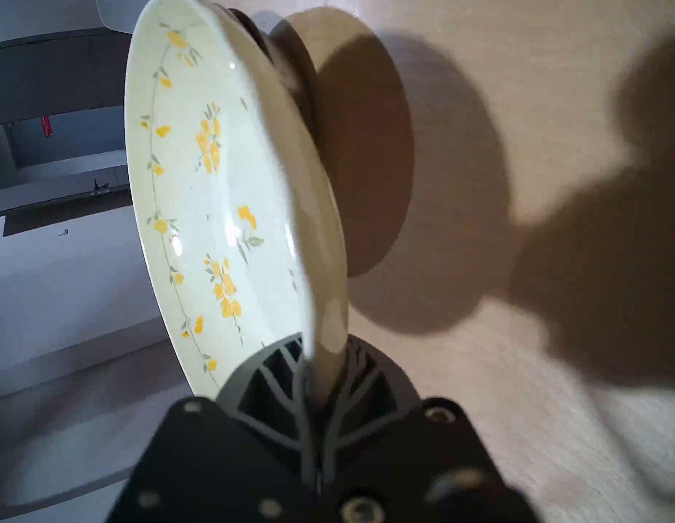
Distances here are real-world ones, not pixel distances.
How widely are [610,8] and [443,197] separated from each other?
10.5cm

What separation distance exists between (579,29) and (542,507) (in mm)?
226

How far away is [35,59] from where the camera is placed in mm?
2572

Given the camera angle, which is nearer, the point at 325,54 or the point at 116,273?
the point at 325,54

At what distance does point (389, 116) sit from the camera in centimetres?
19.0

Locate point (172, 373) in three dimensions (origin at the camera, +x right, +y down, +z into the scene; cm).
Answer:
(-84.0, 57.8, 174.8)

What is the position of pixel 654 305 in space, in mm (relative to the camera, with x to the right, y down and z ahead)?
(112, 17, 111)

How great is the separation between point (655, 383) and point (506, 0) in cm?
15.7

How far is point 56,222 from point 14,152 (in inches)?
104.99

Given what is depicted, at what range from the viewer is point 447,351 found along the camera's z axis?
8.10 inches

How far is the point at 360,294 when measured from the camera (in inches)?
10.42

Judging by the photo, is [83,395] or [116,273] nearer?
[83,395]

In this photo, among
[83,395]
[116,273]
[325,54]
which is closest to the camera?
[325,54]

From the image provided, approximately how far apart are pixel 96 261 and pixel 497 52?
2.575 meters

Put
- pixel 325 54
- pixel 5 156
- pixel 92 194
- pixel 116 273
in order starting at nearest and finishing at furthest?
pixel 325 54
pixel 116 273
pixel 92 194
pixel 5 156

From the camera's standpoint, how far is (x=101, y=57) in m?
2.910

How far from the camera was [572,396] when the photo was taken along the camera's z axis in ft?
0.481

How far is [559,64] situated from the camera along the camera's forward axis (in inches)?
4.49

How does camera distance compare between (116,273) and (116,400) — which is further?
(116,273)

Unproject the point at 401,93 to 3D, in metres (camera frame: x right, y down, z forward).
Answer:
(0.034, -0.088, 0.178)

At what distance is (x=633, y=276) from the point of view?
0.377 ft

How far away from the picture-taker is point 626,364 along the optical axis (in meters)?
0.124

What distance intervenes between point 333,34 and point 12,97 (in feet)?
13.481
